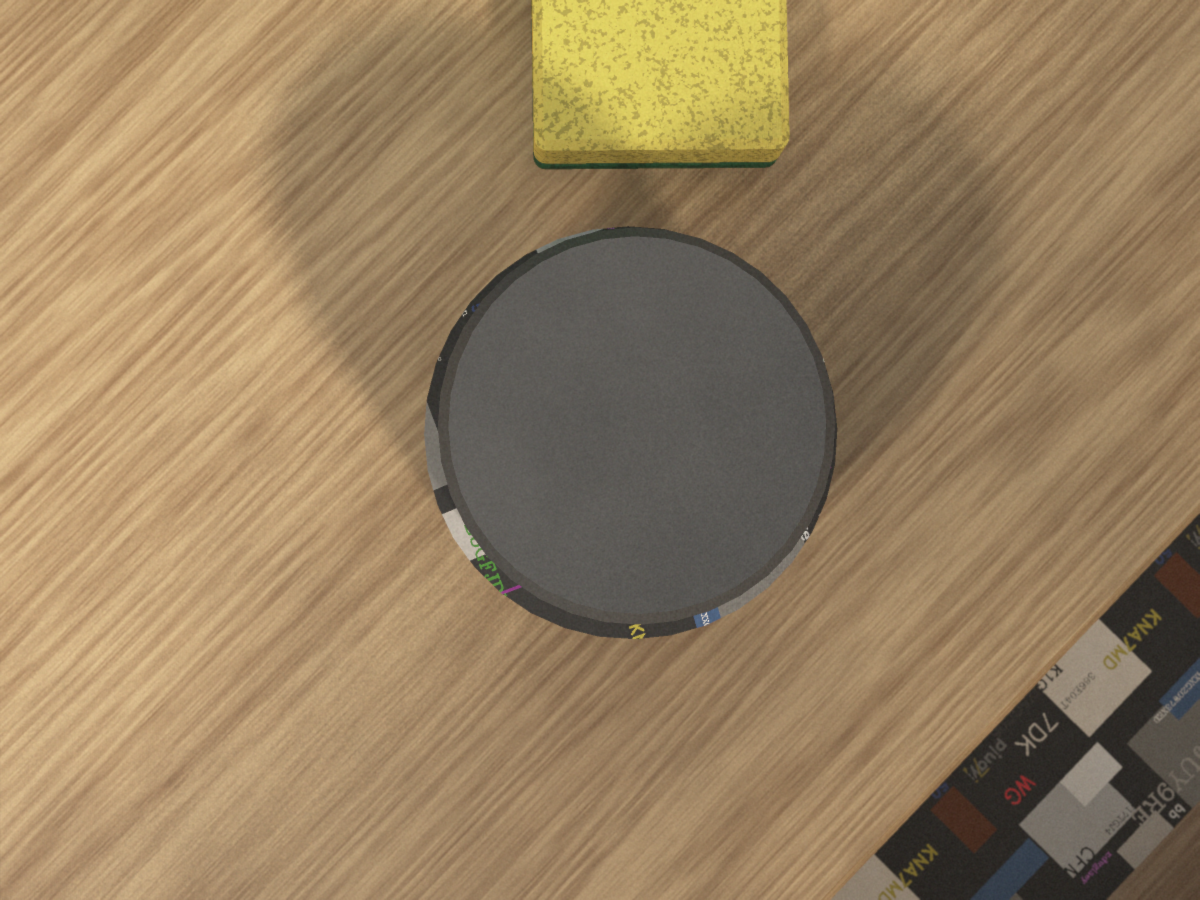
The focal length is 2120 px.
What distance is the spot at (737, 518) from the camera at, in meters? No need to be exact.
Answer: 0.39
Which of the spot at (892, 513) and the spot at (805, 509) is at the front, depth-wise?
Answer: spot at (805, 509)
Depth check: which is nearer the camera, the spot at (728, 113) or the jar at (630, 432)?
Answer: jar at (630, 432)
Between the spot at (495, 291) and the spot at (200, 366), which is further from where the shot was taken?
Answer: spot at (200, 366)
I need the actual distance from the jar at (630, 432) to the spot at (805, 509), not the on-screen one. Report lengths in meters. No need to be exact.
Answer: 0.04
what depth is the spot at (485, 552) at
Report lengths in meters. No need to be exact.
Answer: 0.39
